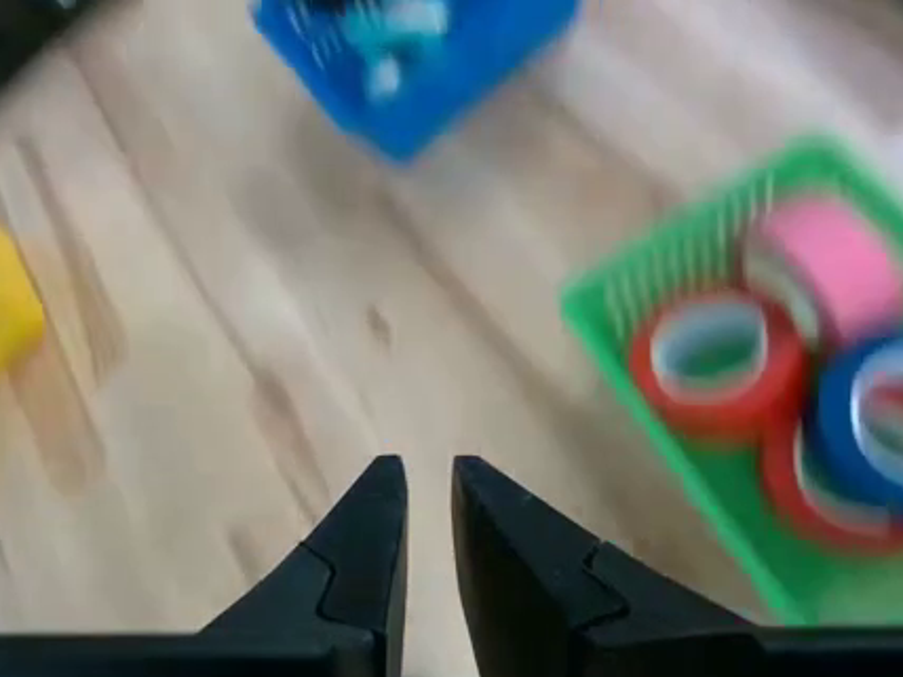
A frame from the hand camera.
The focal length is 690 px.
Check the length of the pink tape roll near column 817, row 260. Use inches. Leave out the unit.
=> 2.2
depth check: the red tape roll near column 724, row 408 vs the blue bin, which is farther
=> blue bin
Depth to the pink tape roll near column 817, row 260, please. Use inches. Leave out the unit.
=> 9.2
